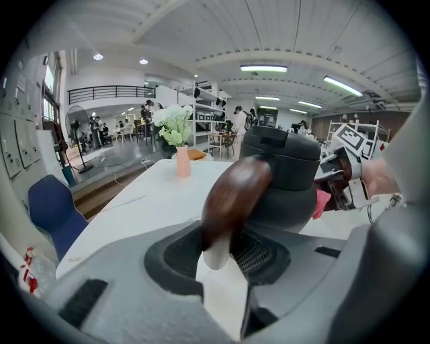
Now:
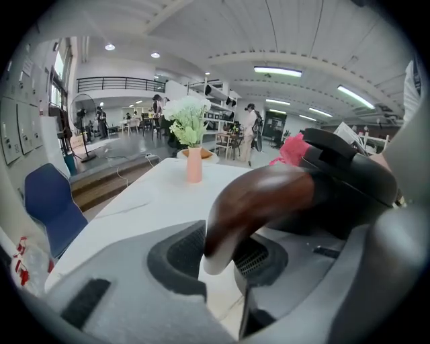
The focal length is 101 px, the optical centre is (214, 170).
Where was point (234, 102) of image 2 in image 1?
[224, 102]
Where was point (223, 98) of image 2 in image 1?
[213, 99]
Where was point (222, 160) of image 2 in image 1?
[216, 159]
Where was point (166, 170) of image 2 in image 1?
[159, 170]
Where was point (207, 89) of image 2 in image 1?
[196, 91]
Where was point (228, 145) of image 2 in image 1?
[221, 144]
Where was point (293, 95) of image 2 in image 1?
[281, 90]
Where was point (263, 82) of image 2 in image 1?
[250, 81]
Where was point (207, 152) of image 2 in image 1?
[201, 152]
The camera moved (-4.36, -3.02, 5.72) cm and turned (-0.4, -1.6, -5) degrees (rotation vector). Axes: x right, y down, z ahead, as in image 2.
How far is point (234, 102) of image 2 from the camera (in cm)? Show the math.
Same point in image 1: (224, 102)
Lens distortion: too large to triangulate
Depth by eye ≈ 326.7 cm
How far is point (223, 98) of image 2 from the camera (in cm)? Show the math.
Same point in image 1: (213, 99)
Lens distortion: too large to triangulate
Depth by eye ≈ 294.9 cm
